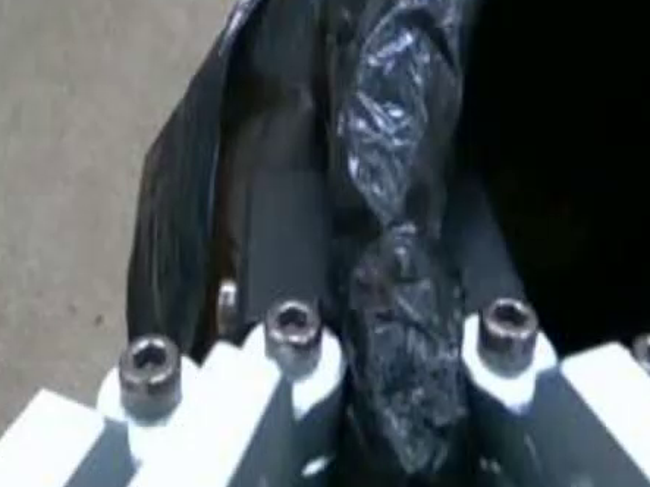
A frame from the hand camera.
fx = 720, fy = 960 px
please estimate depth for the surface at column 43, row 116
roughly 63.9 cm

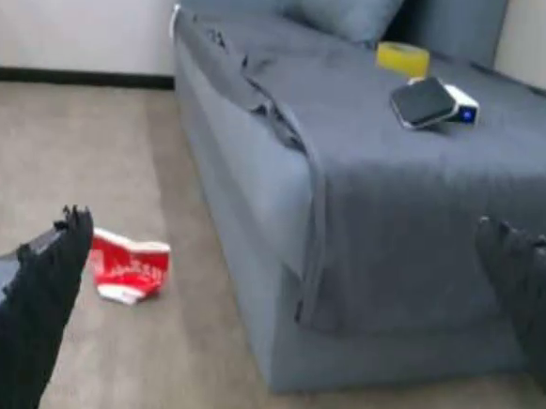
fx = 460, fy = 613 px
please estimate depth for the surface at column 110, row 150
roughly 136.4 cm

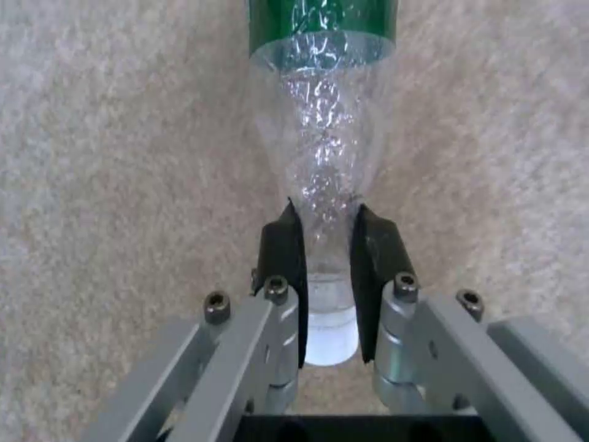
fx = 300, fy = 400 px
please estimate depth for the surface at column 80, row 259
roughly 13.7 cm

